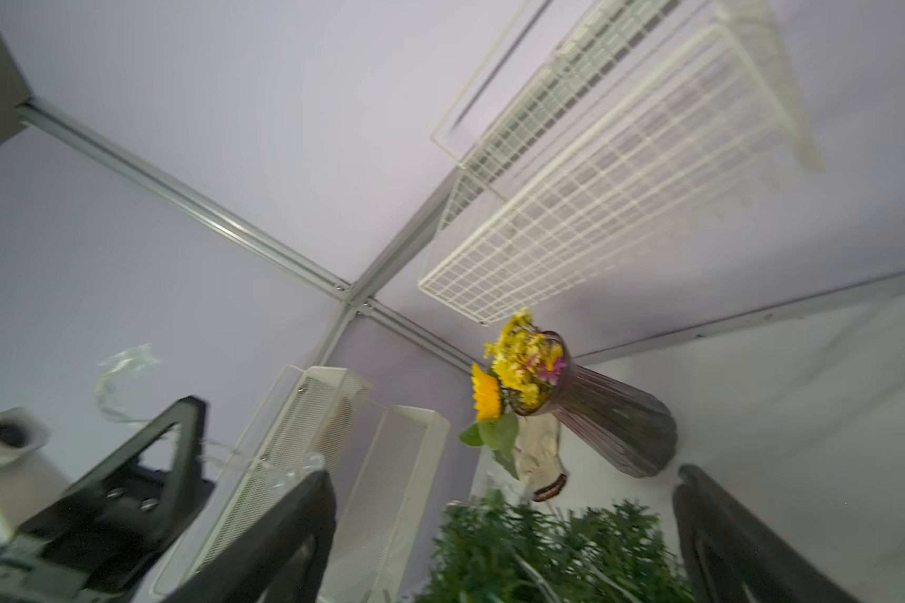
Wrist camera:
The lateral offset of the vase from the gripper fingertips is 153 mm to the right.
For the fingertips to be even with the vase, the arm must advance 255 mm.
